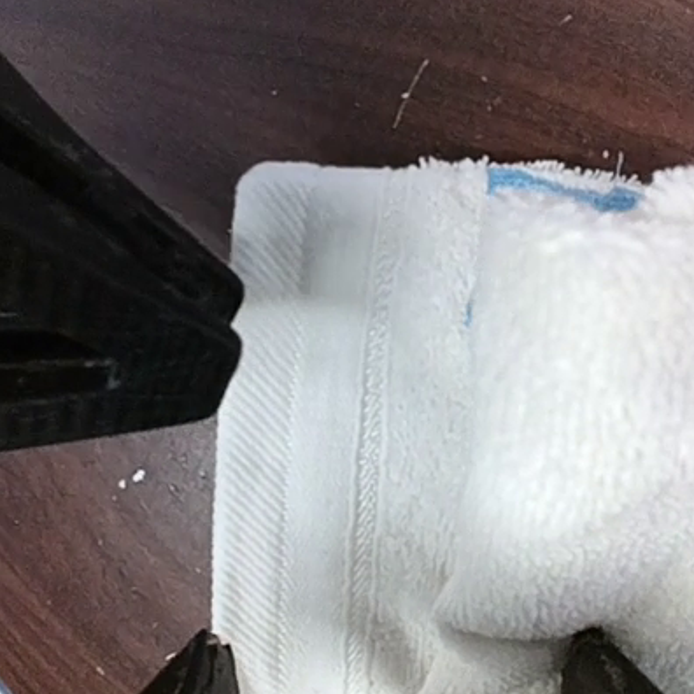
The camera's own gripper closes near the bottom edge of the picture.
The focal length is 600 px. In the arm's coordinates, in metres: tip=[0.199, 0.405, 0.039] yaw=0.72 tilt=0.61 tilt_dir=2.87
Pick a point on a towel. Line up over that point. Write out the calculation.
Towel: pixel (544, 402)
Going straight down, the gripper lands at: (423, 635)
Offset right in the image ~ 0.025 m
Offset up in the image ~ 0.046 m
Image right, in the arm's axes = (cos(yaw), sin(yaw)) = (cos(0.72), sin(0.72)) = (0.752, 0.659)
Image up, in the arm's axes = (-sin(yaw), cos(yaw)) = (-0.659, 0.752)
Move = offset right * image right + offset up * image up = 0.025 * (0.752, 0.659) + 0.046 * (-0.659, 0.752) = (-0.012, 0.051) m
New position = tip + move = (0.199, 0.405) + (-0.012, 0.051) = (0.187, 0.456) m
Length of the move = sqrt((-0.012)**2 + 0.051**2) = 0.052 m
Lined up before moving (within 0.02 m)? 0.052 >= 0.02, so no
